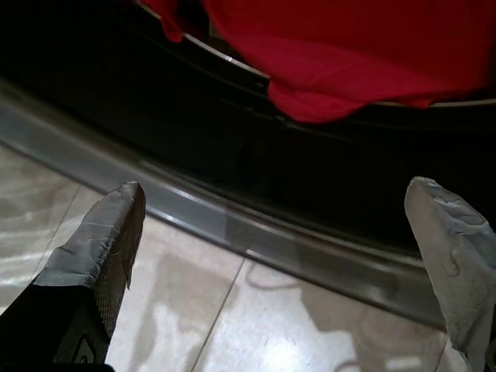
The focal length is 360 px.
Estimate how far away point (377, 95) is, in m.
0.214
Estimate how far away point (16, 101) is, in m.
0.267
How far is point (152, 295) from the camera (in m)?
0.607
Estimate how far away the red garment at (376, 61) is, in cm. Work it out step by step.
Real size ≈ 14.2 cm
Opposite edges: (246, 61), (490, 61)
Size in pixels = 490 - 246 = 244 px
Distance = focal length · real size / size in pixels = 360 · 14.2 / 244 = 21.0 cm
